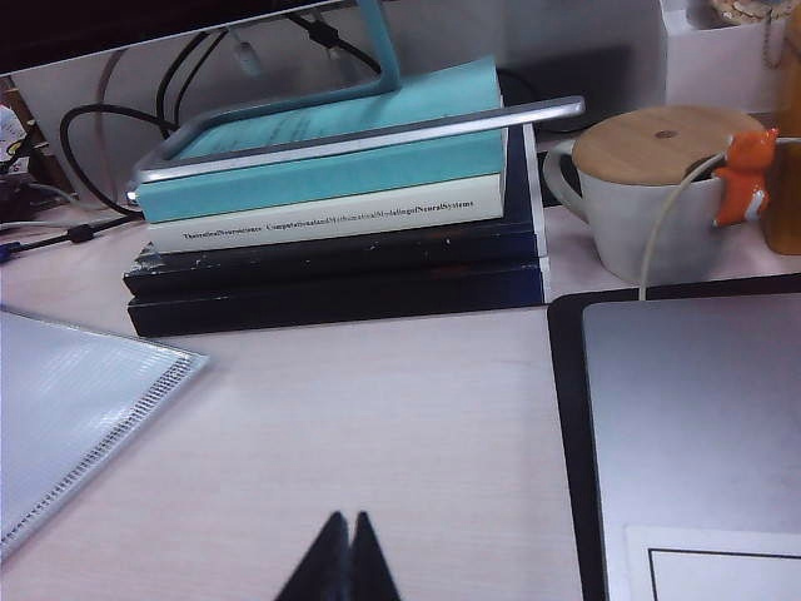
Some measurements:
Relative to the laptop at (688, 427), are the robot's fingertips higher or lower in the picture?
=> The robot's fingertips are lower in the picture.
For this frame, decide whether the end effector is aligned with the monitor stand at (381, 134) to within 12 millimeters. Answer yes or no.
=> No
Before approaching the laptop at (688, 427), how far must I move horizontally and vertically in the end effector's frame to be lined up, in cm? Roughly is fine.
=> You'd move 12 centimeters right and 8 centimeters down.
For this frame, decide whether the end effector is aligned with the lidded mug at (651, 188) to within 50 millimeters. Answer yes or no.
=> No
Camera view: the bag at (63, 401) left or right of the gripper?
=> Left, as far as I can tell.
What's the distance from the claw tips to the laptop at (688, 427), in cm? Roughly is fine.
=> roughly 18 centimeters
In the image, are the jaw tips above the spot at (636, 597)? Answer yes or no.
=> Yes.
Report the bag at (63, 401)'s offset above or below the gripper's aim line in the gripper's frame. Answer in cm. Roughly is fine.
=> You'd move 17 centimeters down.
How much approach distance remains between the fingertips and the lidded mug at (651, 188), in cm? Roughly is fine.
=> Around 23 centimeters to go.
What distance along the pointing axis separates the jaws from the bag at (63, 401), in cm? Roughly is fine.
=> 21 centimeters from the fingertips.
